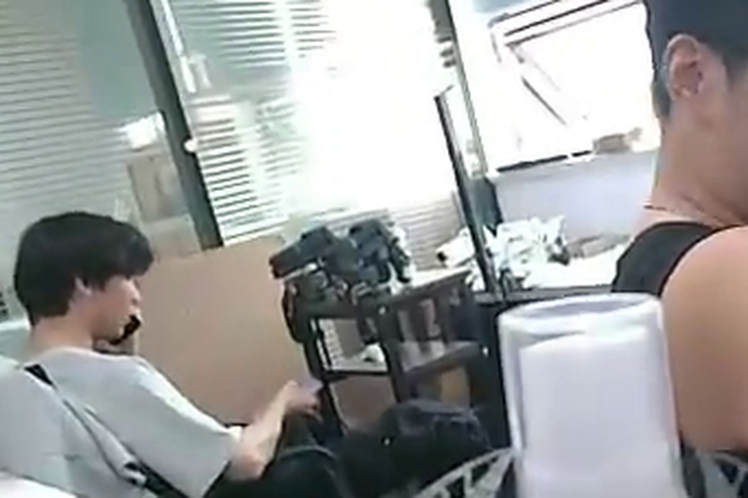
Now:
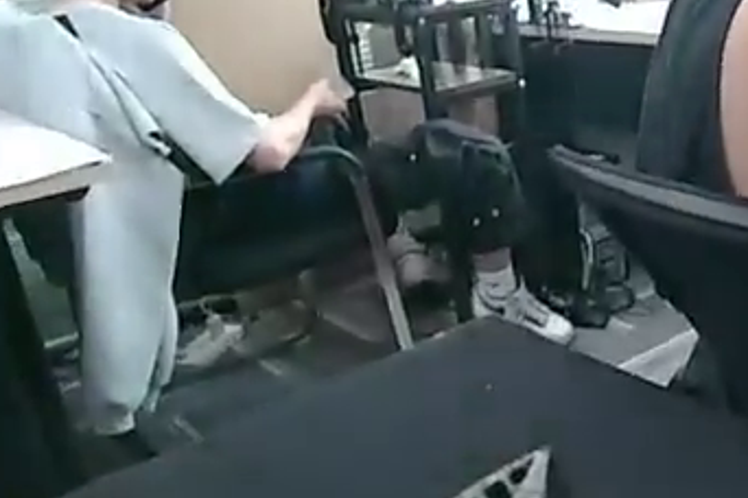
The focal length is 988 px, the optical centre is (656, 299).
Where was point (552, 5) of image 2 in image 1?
[504, 272]
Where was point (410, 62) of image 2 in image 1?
[374, 348]
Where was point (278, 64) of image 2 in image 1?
[247, 373]
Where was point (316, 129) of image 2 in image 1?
[289, 429]
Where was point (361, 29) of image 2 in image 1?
[326, 324]
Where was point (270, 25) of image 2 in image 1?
[237, 334]
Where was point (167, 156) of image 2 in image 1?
[143, 484]
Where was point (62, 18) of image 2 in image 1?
[34, 368]
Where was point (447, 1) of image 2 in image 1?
[404, 287]
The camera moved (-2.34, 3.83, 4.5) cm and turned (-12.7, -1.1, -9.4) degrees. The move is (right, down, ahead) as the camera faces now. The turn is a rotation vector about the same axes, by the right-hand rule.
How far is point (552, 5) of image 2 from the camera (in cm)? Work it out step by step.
Same point in image 1: (504, 272)
Lens distortion: small
Without the rotation = (504, 272) rotated by (12.7, 1.1, 9.4) degrees = (544, 25)
Shift in y = 25 − 5 = 20 px
Pixels from centre = 25 − 299 = -274 px
Depth = (focal length × move down − pixels from centre × move ahead) ÷ shift = (988 × 3.83 − (-274) × 4.5) ÷ 20 = (3784.04 − (-1233)) ÷ 20 = 5017.04 ÷ 20 = 250.9 cm
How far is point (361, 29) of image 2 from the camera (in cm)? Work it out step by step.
Same point in image 1: (326, 324)
Lens distortion: small
Without the rotation = (326, 324) rotated by (12.7, 1.1, 9.4) degrees = (357, 50)
Shift in y = 50 − 29 = 21 px
Pixels from centre = 50 − 299 = -249 px
Depth = (focal length × move down − pixels from centre × move ahead) ÷ shift = (988 × 3.83 − (-249) × 4.5) ÷ 21 = (3784.04 − (-1120.5)) ÷ 21 = 4904.54 ÷ 21 = 233.5 cm
